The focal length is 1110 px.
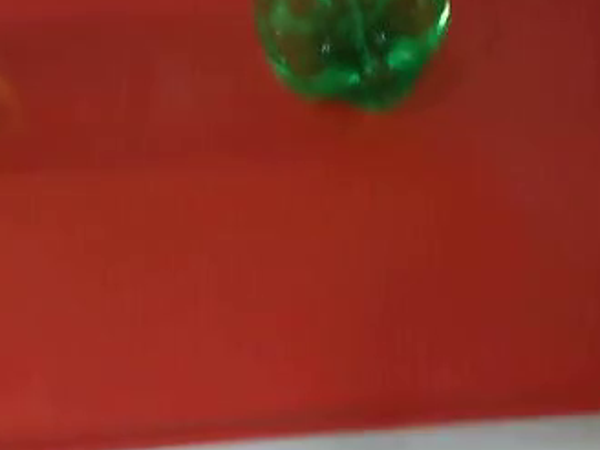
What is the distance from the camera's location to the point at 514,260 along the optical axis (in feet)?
1.11

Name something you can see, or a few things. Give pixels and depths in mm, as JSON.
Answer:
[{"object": "tray", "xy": [328, 295], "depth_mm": 346}]

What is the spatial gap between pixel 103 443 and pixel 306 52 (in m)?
0.13

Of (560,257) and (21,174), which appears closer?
(560,257)

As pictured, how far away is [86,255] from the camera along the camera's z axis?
36.9cm

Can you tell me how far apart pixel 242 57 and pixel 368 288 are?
0.10m

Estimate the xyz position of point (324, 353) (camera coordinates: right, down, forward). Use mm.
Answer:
(7, 39, 339)

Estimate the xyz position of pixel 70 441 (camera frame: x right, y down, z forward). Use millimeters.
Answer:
(-69, 66, 341)

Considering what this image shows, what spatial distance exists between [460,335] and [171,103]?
5.15 inches

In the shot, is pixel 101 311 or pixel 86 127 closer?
pixel 101 311

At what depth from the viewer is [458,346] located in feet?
1.08

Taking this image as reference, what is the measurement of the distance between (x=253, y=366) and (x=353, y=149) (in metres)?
0.08

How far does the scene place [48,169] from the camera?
38.6cm

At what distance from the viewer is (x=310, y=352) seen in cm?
34.0

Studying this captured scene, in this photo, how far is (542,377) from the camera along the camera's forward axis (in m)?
0.32

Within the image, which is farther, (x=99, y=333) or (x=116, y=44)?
(x=116, y=44)

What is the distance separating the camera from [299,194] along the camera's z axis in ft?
1.19

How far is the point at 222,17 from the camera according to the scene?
15.64 inches
